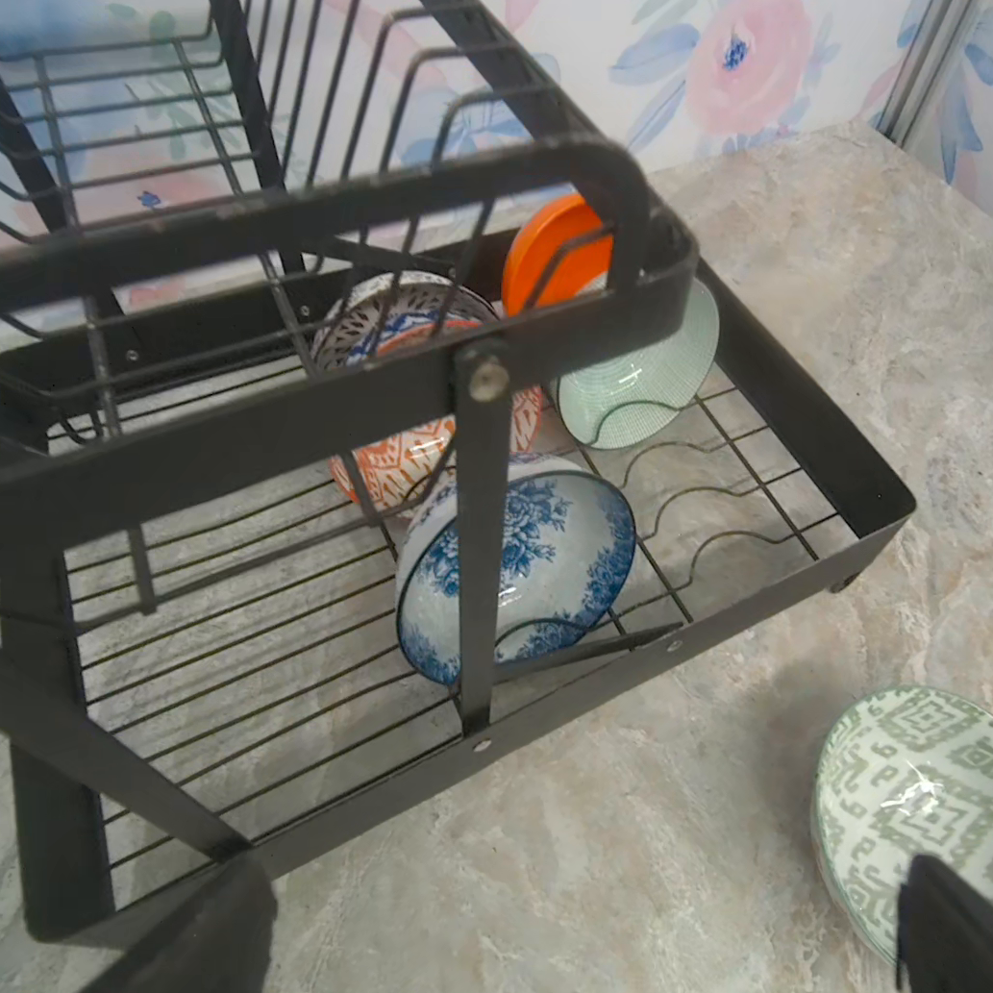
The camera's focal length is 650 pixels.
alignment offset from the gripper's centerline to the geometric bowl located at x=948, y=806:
18.1 cm to the right, then 17.2 cm down
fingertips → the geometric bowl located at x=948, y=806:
29.8 cm
